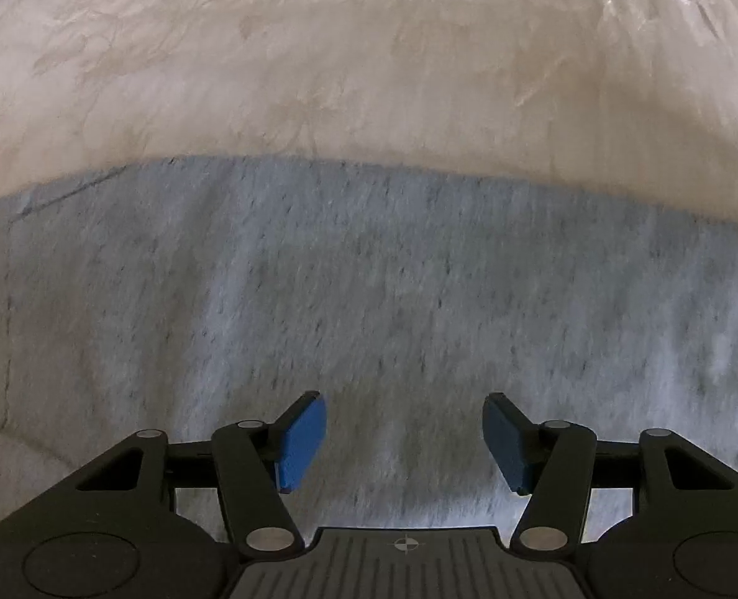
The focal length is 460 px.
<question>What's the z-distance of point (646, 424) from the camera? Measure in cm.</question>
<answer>21.9 cm.</answer>
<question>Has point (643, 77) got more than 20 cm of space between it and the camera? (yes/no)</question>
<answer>Yes.</answer>
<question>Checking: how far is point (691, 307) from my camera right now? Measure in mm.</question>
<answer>230 mm.</answer>
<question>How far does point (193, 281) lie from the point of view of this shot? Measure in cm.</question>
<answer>24.8 cm.</answer>
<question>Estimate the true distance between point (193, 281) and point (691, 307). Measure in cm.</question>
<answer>29.3 cm.</answer>
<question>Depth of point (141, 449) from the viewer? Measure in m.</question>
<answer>0.089 m.</answer>
